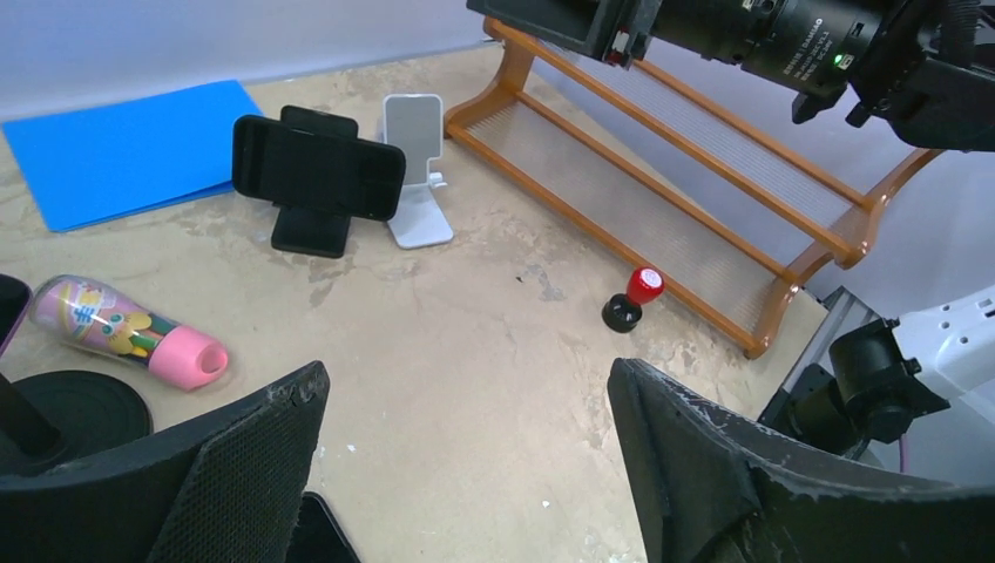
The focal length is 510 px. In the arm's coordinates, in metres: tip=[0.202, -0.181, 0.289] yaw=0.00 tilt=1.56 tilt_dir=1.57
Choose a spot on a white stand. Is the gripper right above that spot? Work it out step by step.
White stand: at (412, 110)
Spot straight below the gripper: below the picture
Offset right in the picture ≈ -0.044 m
Offset up in the picture ≈ 0.394 m
Picture right, in the arm's axes = (cos(yaw), sin(yaw)) = (cos(0.00), sin(0.00)) = (1.000, 0.000)
Picture up, in the arm's axes = (-sin(yaw), cos(yaw)) = (0.000, 1.000)
Move = offset right × picture right + offset up × picture up = -0.044 × (1.000, 0.000) + 0.394 × (0.000, 1.000) = (-0.044, 0.394) m
Target = tip + move = (0.202, -0.181) + (-0.044, 0.394) = (0.158, 0.213) m
Length of the move = √((-0.044)² + 0.394²) = 0.396 m
Lined up (within 0.02 m)? 0.396 ≥ 0.02, so no
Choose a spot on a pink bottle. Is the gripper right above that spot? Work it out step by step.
Pink bottle: at (81, 310)
Spot straight below the gripper: below the picture
Offset right in the picture ≈ -0.240 m
Offset up in the picture ≈ 0.145 m
Picture right, in the arm's axes = (cos(yaw), sin(yaw)) = (cos(0.00), sin(0.00)) = (1.000, 0.000)
Picture up, in the arm's axes = (-sin(yaw), cos(yaw)) = (0.000, 1.000)
Move = offset right × picture right + offset up × picture up = -0.240 × (1.000, 0.000) + 0.145 × (0.000, 1.000) = (-0.240, 0.145) m
Target = tip + move = (0.202, -0.181) + (-0.240, 0.145) = (-0.038, -0.036) m
Length of the move = √((-0.240)² + 0.145²) = 0.280 m
Lined up (within 0.02 m)? 0.280 ≥ 0.02, so no
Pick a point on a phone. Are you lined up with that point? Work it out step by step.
Phone: at (298, 167)
Spot straight below the gripper: below the picture
Offset right in the picture ≈ -0.132 m
Offset up in the picture ≈ 0.305 m
Picture right, in the arm's axes = (cos(yaw), sin(yaw)) = (cos(0.00), sin(0.00)) = (1.000, 0.000)
Picture up, in the arm's axes = (-sin(yaw), cos(yaw)) = (0.000, 1.000)
Move = offset right × picture right + offset up × picture up = -0.132 × (1.000, 0.000) + 0.305 × (0.000, 1.000) = (-0.132, 0.305) m
Target = tip + move = (0.202, -0.181) + (-0.132, 0.305) = (0.070, 0.124) m
Length of the move = √((-0.132)² + 0.305²) = 0.332 m
Lined up (within 0.02 m)? 0.332 ≥ 0.02, so no
